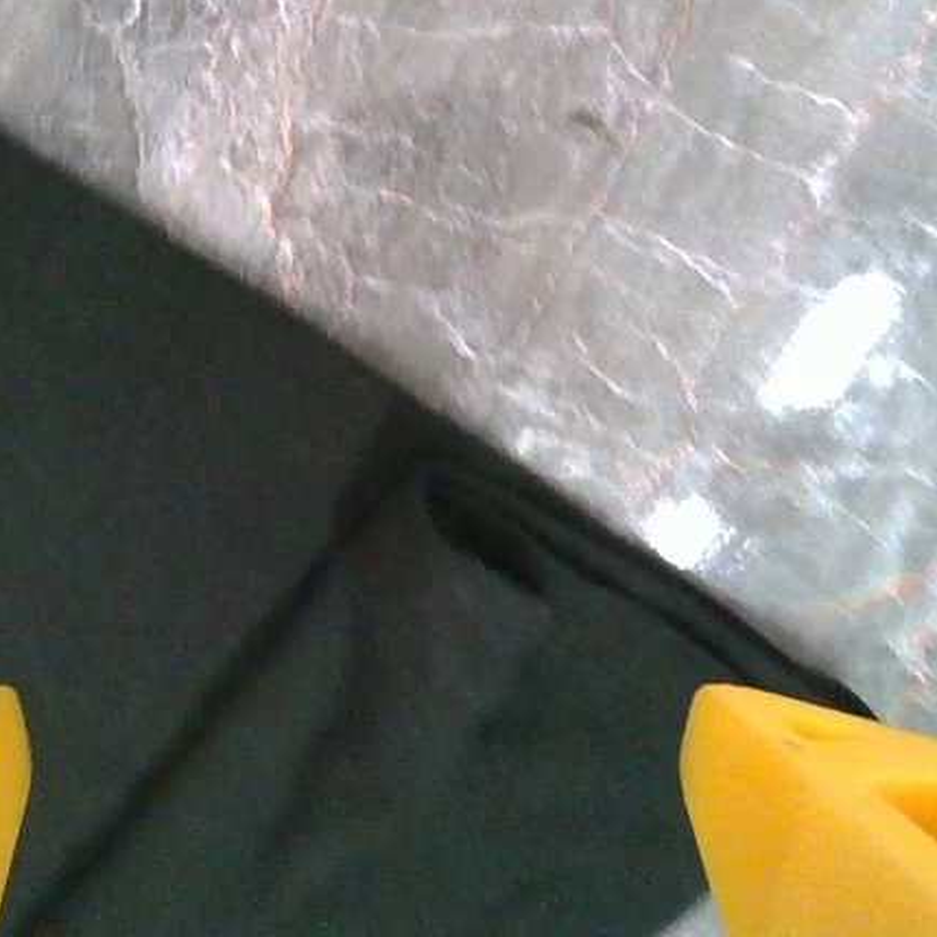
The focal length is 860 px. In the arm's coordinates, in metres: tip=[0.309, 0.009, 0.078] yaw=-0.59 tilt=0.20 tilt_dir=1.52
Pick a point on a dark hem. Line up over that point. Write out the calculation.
Dark hem: at (477, 547)
Where the gripper would land: (393, 495)
Gap right in the picture ≈ 0.015 m
Gap up in the picture ≈ -0.009 m
Picture right, in the arm's axes = (cos(yaw), sin(yaw)) = (cos(-0.59), sin(-0.59)) = (0.831, -0.556)
Picture up, in the arm's axes = (-sin(yaw), cos(yaw)) = (0.556, 0.831)
Move = gap right × picture right + gap up × picture up = 0.015 × (0.831, -0.556) + (-0.009) × (0.556, 0.831) = (0.007, -0.016) m
Goal = tip + move = (0.309, 0.009) + (0.007, -0.016) = (0.316, -0.007) m
Distance to move = √(0.007² + (-0.016)²) = 0.017 m
Lined up to begin with (within 0.02 m)? 0.017 < 0.02, so yes
